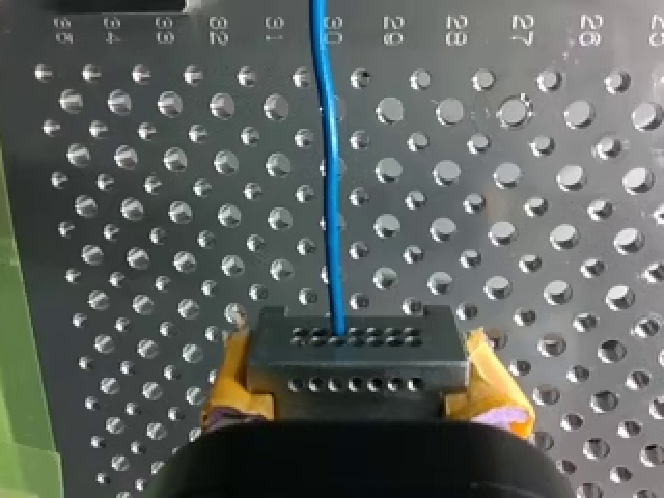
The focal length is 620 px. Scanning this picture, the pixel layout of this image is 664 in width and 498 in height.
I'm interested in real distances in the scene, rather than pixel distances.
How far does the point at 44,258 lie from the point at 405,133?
0.158 m

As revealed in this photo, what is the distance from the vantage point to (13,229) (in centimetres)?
26.0

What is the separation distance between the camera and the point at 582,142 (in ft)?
0.654

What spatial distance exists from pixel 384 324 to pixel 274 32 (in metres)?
0.127

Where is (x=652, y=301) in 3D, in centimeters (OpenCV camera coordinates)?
(10.8, 1.8, 20.9)

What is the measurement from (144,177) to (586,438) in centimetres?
19.2

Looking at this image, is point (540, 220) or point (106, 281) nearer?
point (540, 220)

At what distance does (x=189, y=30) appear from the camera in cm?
21.8

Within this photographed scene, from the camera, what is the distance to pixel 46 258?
0.856 ft

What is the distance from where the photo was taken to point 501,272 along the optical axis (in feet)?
0.714

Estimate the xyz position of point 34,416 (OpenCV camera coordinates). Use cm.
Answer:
(-13.7, 7.7, 29.0)

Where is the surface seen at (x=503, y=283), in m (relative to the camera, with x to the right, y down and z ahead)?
(0.061, 0.012, 0.220)

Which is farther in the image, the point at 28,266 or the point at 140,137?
the point at 28,266

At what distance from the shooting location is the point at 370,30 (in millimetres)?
205

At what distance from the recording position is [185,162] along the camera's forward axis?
0.769 feet

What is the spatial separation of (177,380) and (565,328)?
0.157 m

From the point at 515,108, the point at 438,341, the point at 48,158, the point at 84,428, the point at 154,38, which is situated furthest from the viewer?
the point at 84,428

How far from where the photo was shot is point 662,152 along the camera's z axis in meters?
0.195

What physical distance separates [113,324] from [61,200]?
0.180 feet

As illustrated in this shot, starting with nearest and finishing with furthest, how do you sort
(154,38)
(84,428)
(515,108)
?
(515,108)
(154,38)
(84,428)

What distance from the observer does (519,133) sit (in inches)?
7.99

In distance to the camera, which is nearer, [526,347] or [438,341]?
[438,341]

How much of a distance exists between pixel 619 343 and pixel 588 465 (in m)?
0.051
